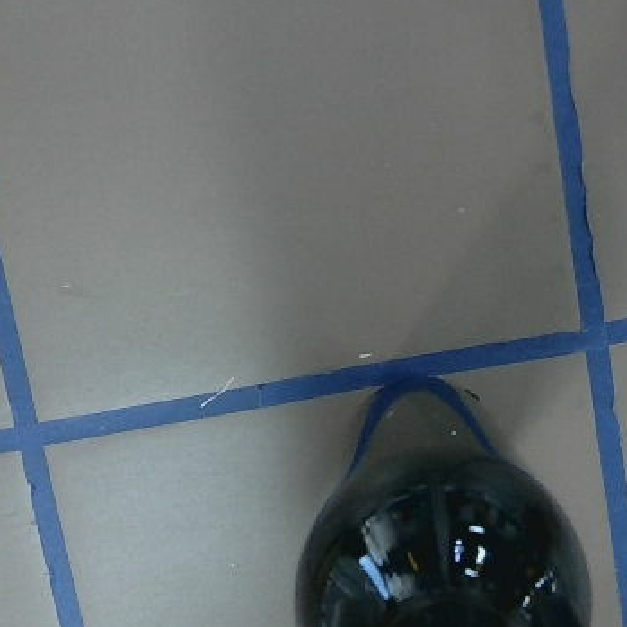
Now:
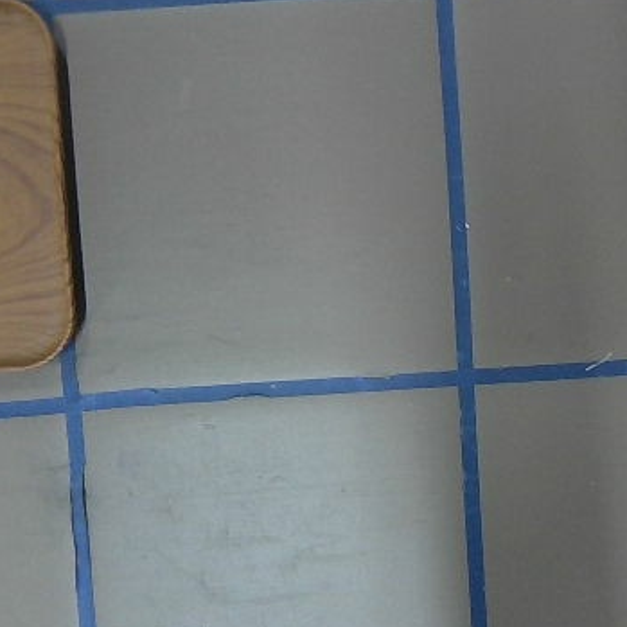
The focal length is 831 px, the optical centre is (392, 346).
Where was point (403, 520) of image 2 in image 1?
out of view
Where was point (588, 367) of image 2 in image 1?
[203, 402]
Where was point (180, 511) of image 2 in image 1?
out of view
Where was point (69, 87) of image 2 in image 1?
out of view
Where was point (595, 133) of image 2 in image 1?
[162, 53]
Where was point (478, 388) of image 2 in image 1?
[49, 450]
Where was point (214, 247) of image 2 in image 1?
out of view
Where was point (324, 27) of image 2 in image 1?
out of view
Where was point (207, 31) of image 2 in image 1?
out of view
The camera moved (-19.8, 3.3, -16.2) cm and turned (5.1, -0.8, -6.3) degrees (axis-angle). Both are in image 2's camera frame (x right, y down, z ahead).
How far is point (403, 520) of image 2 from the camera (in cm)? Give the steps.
Same point in image 1: out of view, so can't triangulate
Estimated depth ~ 51.3 cm
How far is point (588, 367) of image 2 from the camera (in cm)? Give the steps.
Same point in image 1: (203, 402)
Lens distortion: small
Corrected for the turn = (203, 402) rotated by (-5.1, 0.8, 6.3) degrees = (204, 456)
Disparity in x = 204 - 588 = -384 px
Pixels from centre = 204 - 392 = -188 px
Depth = (focal length * move right - pixels from centre * move ahead) / disparity = (831 * (-19.8) - (-188) * (-16.2)) / (-384) = (-16453.8 - 3045.6) / (-384) = -19499.4 / (-384) = 50.8 cm
